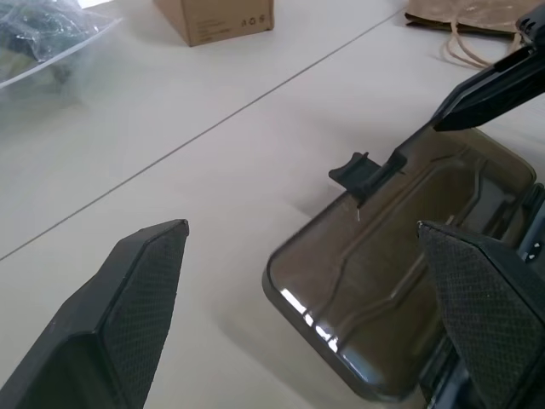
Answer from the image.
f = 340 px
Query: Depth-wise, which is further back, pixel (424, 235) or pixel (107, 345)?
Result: Pixel (424, 235) is further away.
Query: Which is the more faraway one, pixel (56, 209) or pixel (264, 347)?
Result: It's pixel (56, 209).
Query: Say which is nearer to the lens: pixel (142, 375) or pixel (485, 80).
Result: That would be pixel (142, 375).
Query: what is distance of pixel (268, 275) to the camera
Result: 18.7 centimetres.
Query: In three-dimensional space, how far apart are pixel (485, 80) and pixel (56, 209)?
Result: Around 29.6 centimetres.
